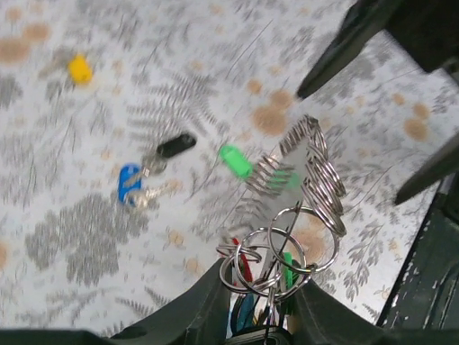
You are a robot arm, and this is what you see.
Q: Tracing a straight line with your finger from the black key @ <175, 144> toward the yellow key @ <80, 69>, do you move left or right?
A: Left.
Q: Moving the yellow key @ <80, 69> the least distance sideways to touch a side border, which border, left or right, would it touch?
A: Left.
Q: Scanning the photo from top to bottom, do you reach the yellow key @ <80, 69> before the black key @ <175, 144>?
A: Yes.
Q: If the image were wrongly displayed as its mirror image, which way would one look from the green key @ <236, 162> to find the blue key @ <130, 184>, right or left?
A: Right.
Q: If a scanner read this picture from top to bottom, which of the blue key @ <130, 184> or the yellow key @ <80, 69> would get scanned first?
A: The yellow key.
